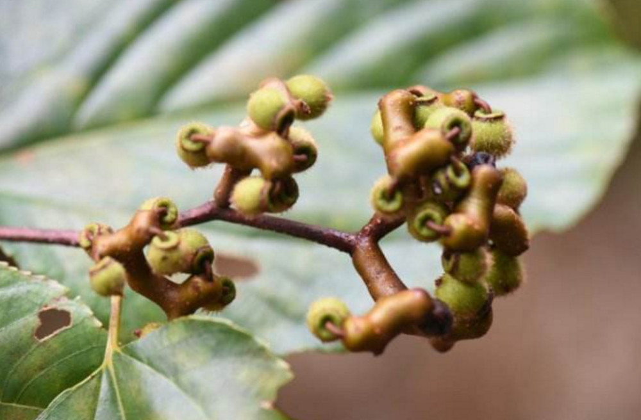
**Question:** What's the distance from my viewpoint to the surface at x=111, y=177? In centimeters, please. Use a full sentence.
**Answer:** The estimated depth of the surface at x=111, y=177 from the camera is 40.0 centimeters.

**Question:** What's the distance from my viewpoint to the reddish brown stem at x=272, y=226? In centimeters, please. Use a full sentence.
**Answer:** The estimated depth of the reddish brown stem at x=272, y=226 from the camera is 28.6 centimeters.

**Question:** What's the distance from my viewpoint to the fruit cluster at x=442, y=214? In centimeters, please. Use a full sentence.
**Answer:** The estimated depth of the fruit cluster at x=442, y=214 from the camera is 26.6 centimeters.

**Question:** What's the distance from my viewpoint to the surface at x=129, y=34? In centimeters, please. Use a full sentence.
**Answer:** The estimated depth of the surface at x=129, y=34 from the camera is 42.4 centimeters.

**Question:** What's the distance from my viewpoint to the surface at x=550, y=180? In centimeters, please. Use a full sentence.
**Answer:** The estimated depth of the surface at x=550, y=180 from the camera is 42.4 centimeters.

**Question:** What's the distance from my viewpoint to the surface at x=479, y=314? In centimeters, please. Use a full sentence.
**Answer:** The estimated depth of the surface at x=479, y=314 from the camera is 27.2 centimeters.

